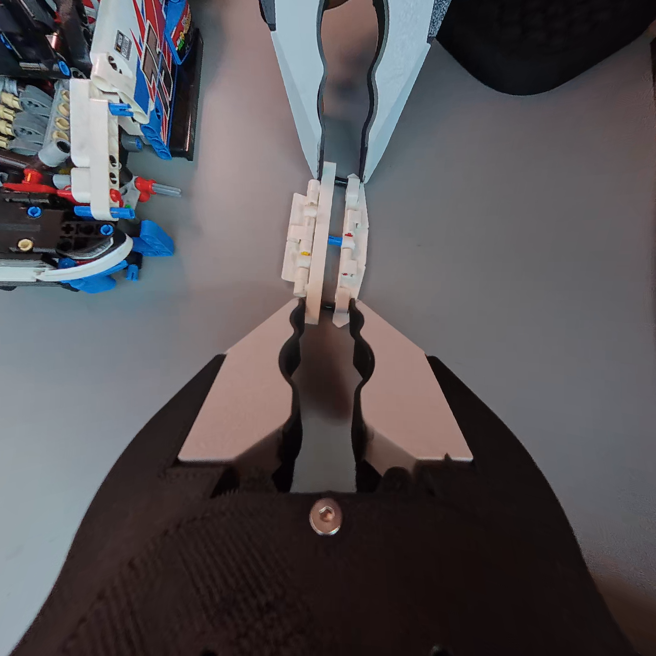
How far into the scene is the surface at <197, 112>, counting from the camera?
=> 18.0 centimetres
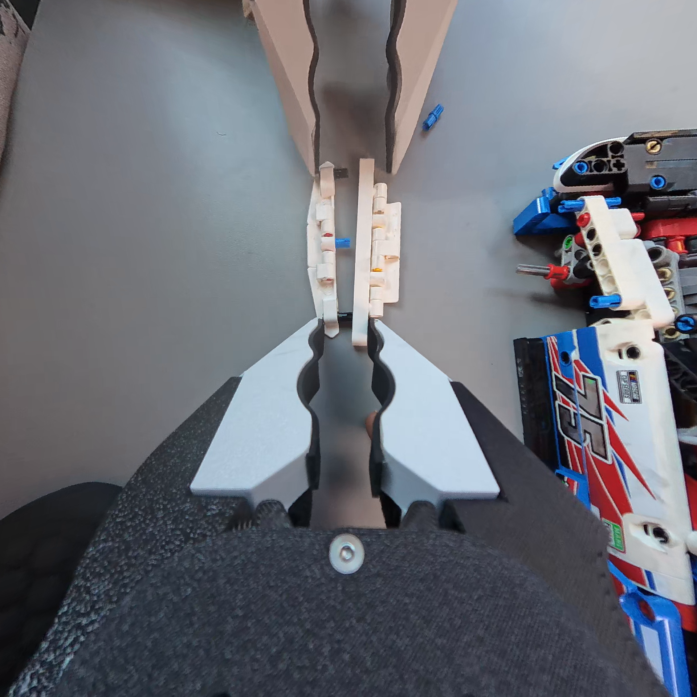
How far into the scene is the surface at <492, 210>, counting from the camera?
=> 16.3 centimetres
